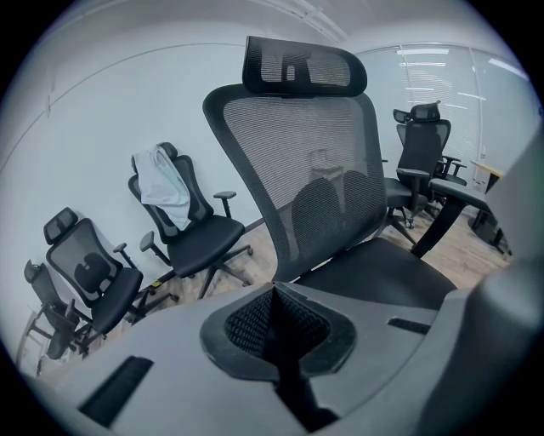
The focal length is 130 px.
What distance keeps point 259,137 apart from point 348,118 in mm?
283

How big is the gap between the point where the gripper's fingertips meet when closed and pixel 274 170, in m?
0.222

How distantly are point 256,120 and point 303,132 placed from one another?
4.39 inches

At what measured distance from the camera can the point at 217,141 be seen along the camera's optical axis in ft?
3.276

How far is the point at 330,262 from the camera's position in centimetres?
45.1

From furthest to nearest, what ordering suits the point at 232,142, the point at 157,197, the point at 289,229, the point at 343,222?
the point at 157,197
the point at 343,222
the point at 289,229
the point at 232,142

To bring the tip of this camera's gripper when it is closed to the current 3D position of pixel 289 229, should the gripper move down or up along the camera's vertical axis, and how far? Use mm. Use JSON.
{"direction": "up", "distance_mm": 34}

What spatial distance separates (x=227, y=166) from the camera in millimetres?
1124

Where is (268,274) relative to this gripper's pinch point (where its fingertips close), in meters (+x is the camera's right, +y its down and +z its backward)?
(-0.035, 0.365, -0.849)

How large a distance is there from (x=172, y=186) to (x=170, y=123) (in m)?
0.552

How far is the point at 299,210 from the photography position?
29.8 cm

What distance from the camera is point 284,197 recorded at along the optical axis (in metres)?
0.280

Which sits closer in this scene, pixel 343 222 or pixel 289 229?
pixel 289 229

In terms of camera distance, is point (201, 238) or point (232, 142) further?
point (201, 238)

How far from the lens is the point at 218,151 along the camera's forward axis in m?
1.030

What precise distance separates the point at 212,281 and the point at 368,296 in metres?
1.116

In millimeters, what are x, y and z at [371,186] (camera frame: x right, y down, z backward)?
(314, -111, -341)

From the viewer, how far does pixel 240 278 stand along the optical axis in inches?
35.50

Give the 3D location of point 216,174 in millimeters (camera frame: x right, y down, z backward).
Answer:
(-506, -422, -1087)

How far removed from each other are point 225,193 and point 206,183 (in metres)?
0.368

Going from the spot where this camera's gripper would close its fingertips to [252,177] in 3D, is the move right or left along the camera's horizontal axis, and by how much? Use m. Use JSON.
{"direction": "left", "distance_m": 0.048}

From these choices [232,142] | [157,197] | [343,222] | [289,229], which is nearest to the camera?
[232,142]

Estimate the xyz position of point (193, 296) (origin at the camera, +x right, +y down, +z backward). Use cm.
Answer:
(-65.5, 63.5, -88.9)

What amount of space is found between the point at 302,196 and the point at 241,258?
3.319ft

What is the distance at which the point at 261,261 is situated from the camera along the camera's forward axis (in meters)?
1.079

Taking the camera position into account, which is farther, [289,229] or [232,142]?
[289,229]

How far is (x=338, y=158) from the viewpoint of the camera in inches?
11.85
